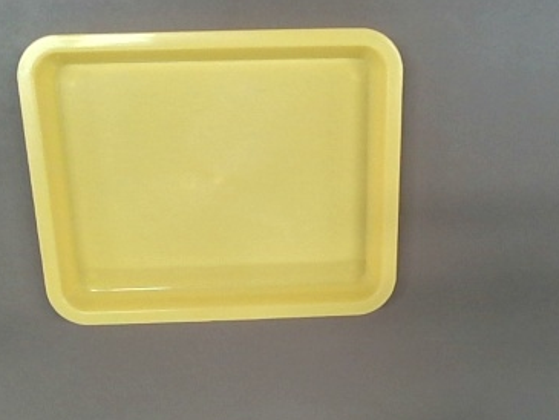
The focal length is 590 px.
the point at (169, 417) camera depth	0.614 m
the point at (193, 379) distance to camera	0.605 m
the point at (273, 394) depth estimate	0.613 m
